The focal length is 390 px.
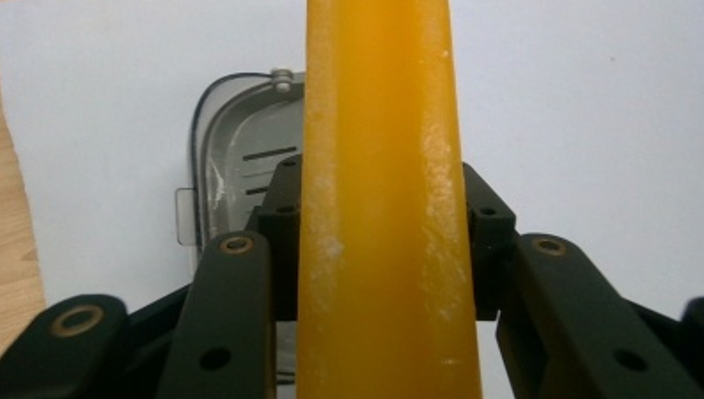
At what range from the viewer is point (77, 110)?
19.5 centimetres

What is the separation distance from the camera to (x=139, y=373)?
0.203 ft

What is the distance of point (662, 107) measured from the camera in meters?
0.26

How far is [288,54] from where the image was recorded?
22.1 cm

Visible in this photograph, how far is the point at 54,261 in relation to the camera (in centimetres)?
17.8

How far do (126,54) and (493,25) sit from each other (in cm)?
22.3

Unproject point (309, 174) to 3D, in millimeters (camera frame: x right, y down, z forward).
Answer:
(-9, -5, 78)

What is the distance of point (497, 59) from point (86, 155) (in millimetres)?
243

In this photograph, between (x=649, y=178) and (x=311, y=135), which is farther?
(x=649, y=178)

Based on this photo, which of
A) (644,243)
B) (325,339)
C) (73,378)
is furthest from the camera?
(644,243)

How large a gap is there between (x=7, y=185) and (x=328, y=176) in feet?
0.67

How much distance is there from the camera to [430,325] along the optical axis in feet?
0.23

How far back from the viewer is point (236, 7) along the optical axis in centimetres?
22.2

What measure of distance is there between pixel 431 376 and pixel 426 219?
28 mm

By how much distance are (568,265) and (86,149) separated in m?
0.22

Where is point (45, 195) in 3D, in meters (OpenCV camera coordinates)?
(-0.150, -0.002, 0.184)

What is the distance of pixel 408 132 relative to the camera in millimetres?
78

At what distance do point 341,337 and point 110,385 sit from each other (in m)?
0.04

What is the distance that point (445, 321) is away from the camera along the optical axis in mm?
71

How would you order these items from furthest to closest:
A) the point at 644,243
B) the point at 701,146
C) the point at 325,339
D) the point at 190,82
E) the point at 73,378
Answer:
the point at 701,146 > the point at 644,243 > the point at 190,82 > the point at 325,339 > the point at 73,378

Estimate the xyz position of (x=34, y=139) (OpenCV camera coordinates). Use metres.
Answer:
(-0.160, -0.030, 0.190)

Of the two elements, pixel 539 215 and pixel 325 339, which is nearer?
pixel 325 339

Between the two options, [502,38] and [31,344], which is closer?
[31,344]
